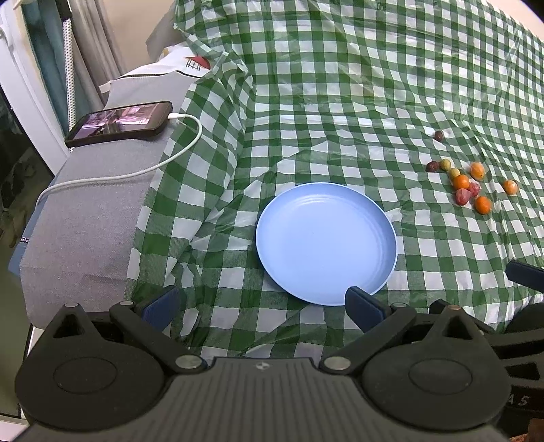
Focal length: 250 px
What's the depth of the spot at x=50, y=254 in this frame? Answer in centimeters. 17.8 cm.
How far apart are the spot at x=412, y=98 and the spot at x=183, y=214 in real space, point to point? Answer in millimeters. 627 mm.
